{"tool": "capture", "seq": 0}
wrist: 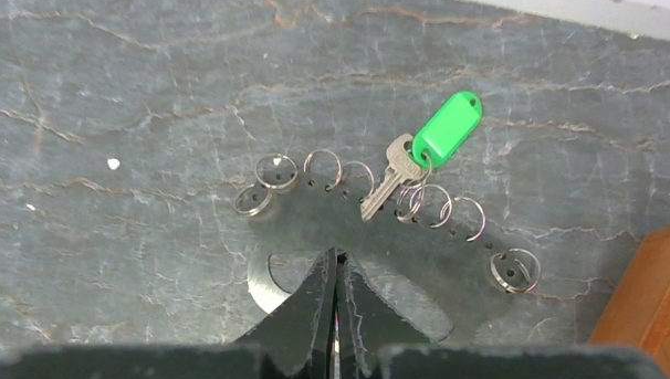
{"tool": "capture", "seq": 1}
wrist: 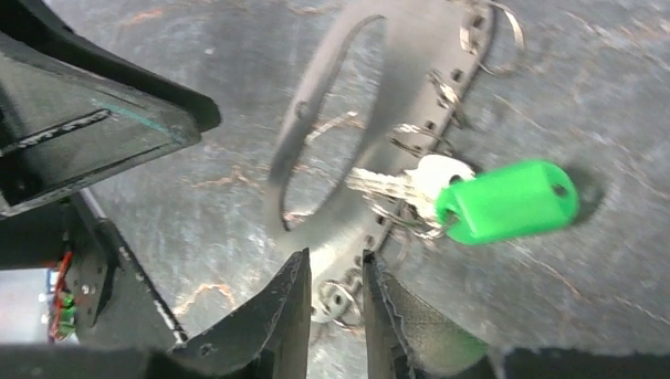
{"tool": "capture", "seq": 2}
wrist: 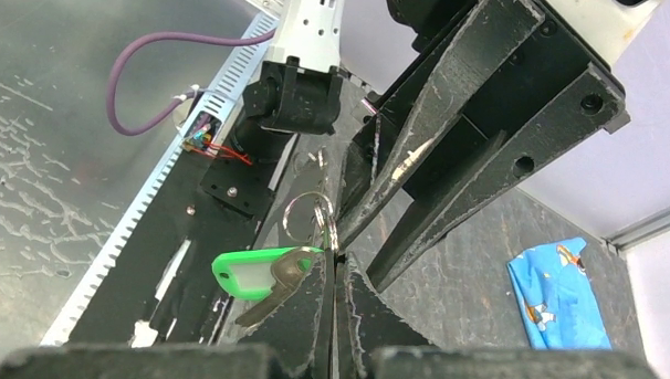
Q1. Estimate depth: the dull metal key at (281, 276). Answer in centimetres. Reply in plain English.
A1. 16 centimetres, roughly.

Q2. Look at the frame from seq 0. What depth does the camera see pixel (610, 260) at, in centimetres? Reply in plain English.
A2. About 24 centimetres from the camera.

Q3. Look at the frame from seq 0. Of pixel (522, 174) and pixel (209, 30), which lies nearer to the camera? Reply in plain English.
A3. Closer: pixel (522, 174)

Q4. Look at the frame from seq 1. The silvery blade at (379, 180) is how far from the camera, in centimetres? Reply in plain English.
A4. Approximately 19 centimetres.

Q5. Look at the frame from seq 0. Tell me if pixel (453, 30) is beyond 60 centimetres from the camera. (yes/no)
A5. No

